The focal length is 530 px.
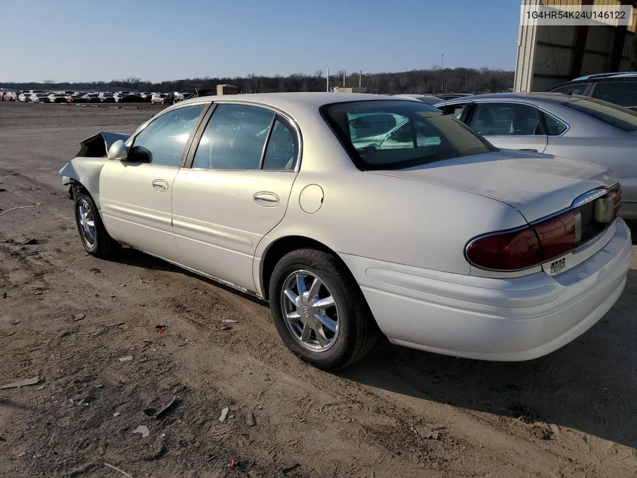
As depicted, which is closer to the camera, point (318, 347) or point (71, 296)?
point (318, 347)

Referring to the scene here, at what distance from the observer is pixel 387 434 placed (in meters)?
2.60

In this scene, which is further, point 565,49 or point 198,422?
point 565,49

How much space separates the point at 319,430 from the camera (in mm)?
2641

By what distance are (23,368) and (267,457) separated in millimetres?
1787

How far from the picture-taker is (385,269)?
2682 millimetres

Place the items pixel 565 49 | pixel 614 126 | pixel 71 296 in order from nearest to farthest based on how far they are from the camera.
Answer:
pixel 71 296, pixel 614 126, pixel 565 49

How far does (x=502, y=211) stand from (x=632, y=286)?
2685mm

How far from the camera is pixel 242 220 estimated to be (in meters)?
3.42

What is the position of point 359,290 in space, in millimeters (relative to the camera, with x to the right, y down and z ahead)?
(222, 279, 2895)

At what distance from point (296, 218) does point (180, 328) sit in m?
1.37

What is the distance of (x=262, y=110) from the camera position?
3.60 metres

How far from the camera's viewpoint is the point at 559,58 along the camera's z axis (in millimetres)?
16031

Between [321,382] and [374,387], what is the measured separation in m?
0.31

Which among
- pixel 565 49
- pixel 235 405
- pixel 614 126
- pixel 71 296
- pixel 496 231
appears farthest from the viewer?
pixel 565 49

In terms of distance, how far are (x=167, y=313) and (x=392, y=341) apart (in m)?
1.98

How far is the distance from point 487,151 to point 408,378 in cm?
163

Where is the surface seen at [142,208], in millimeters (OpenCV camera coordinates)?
(-1449, -248, 4359)

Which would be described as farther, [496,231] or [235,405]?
[235,405]

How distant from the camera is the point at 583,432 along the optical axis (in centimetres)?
259

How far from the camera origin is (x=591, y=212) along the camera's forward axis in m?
2.86

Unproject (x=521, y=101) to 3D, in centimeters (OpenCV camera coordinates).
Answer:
(226, -152, 588)

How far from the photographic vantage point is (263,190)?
3.29m
